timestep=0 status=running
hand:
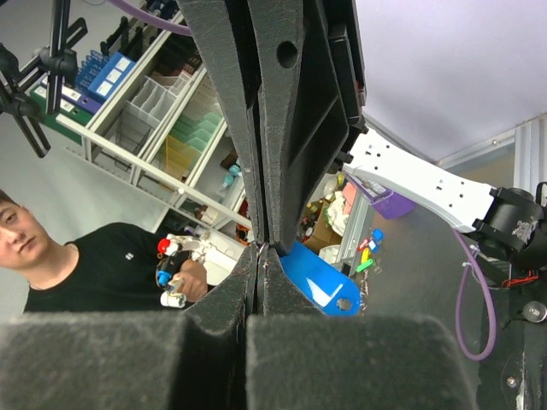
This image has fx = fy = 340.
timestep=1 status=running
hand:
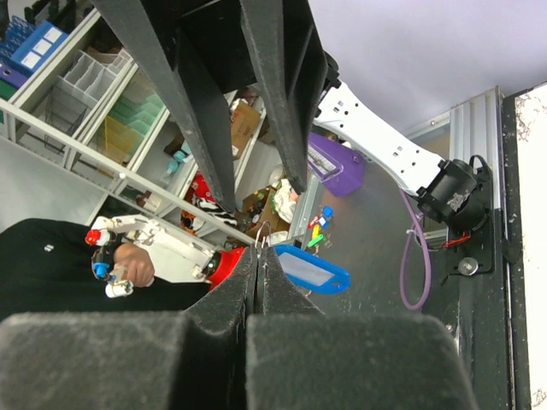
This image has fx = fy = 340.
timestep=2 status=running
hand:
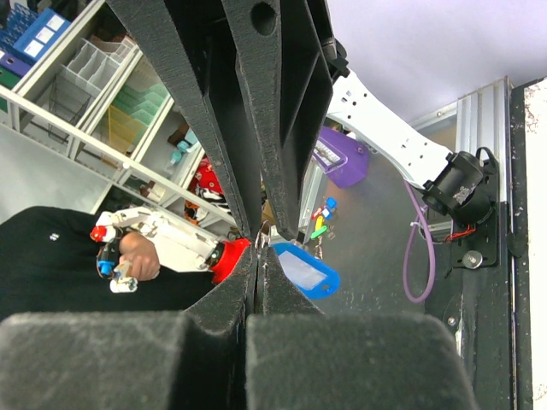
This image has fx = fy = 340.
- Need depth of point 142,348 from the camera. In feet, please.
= 0.1
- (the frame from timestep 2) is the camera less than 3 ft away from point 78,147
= no
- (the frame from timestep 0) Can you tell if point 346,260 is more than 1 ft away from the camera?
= yes
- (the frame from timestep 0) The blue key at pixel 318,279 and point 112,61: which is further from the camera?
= point 112,61
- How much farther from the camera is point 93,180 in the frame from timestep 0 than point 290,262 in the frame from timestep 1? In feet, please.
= 6.9
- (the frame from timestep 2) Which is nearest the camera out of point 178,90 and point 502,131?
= point 178,90
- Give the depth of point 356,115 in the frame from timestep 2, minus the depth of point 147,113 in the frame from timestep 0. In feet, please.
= -5.3
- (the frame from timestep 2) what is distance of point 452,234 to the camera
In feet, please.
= 1.9
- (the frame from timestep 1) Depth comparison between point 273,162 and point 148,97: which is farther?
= point 273,162
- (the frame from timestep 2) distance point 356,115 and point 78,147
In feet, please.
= 6.4
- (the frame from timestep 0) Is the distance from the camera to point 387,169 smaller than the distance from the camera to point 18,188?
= yes
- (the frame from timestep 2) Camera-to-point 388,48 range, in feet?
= 2.2
